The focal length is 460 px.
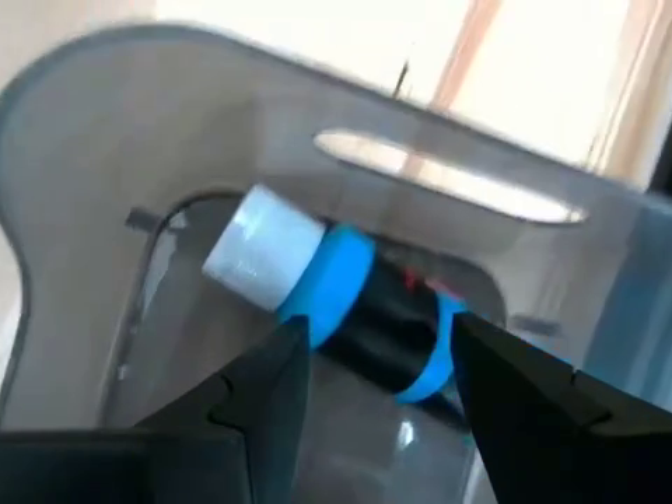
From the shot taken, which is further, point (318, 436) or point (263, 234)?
point (318, 436)

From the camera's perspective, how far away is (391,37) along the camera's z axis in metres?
0.15

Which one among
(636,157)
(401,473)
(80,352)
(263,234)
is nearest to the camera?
(263,234)

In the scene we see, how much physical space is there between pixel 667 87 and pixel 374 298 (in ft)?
0.51

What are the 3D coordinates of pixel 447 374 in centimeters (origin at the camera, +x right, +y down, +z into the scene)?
(2.9, 3.2, 11.7)

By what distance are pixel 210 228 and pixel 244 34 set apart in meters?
0.06

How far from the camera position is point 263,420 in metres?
0.07

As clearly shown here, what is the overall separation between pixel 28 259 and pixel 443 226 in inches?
4.94

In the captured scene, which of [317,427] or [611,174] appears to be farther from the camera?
[611,174]

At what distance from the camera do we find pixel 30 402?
127 millimetres

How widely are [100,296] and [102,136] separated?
0.150 feet

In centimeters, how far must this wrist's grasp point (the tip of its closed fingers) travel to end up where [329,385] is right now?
4.7

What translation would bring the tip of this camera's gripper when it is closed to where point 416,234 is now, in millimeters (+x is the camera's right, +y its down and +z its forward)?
(14, -24, 43)

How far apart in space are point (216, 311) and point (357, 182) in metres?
0.06

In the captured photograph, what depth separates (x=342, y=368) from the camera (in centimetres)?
14.6

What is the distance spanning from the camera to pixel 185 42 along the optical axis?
0.442ft

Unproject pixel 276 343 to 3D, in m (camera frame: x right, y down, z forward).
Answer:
(-0.011, 0.017, 0.087)

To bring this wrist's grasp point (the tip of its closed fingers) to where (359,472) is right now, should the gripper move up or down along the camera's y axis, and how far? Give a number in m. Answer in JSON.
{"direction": "down", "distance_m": 0.054}

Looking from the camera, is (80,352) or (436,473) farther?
(436,473)

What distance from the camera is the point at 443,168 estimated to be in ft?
0.51

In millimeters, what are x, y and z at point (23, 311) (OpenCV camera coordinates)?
(-87, 16, 126)

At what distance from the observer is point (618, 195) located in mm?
167

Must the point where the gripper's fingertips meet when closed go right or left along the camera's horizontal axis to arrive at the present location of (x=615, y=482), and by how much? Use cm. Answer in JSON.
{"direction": "right", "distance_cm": 1.9}

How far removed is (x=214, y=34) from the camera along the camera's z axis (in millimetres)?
137

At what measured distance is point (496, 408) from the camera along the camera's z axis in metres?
0.08

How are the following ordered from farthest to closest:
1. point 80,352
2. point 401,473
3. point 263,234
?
point 401,473
point 80,352
point 263,234
